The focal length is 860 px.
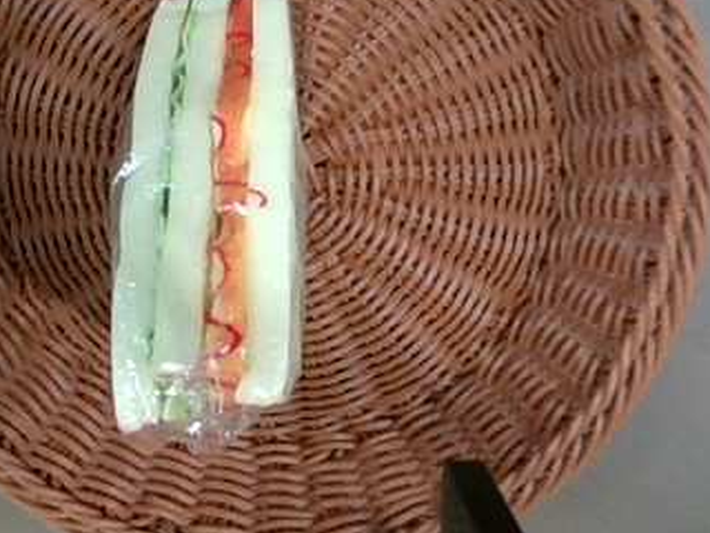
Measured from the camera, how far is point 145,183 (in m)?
0.250

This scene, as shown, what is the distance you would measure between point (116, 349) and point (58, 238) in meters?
0.112

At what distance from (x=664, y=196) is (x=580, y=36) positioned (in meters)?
0.061

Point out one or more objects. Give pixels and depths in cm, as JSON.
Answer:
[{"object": "basket", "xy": [271, 149], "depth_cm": 25.2}, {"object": "sandwich", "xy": [211, 209], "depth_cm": 24.3}]

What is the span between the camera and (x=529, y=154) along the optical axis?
1.044ft

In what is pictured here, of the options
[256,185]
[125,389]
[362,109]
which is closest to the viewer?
[125,389]

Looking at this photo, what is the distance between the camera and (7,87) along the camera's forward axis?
310 millimetres

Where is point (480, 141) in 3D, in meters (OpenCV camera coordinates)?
(0.045, -0.046, 0.314)

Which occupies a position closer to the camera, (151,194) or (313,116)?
(151,194)

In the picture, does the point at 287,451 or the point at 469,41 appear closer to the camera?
the point at 469,41

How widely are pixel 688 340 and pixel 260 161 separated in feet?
0.666

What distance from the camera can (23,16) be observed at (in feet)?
0.993

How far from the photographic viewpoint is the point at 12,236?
0.326m

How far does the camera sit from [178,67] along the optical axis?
26.8 cm

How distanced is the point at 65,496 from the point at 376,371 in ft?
0.404

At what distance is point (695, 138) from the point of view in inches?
10.88

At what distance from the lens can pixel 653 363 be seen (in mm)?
296

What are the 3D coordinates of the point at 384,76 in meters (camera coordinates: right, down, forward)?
(0.011, -0.068, 0.306)
